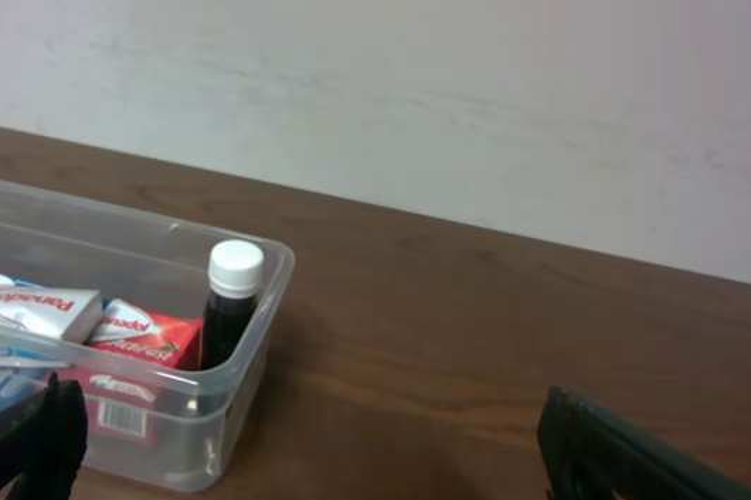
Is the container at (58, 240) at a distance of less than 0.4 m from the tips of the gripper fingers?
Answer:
yep
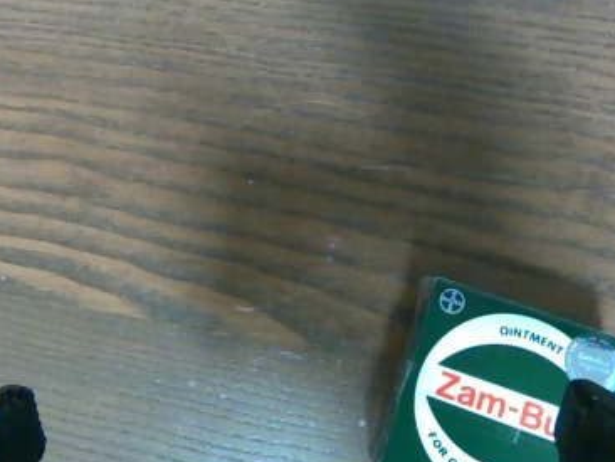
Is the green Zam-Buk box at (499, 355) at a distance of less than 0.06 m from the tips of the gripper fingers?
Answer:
nope
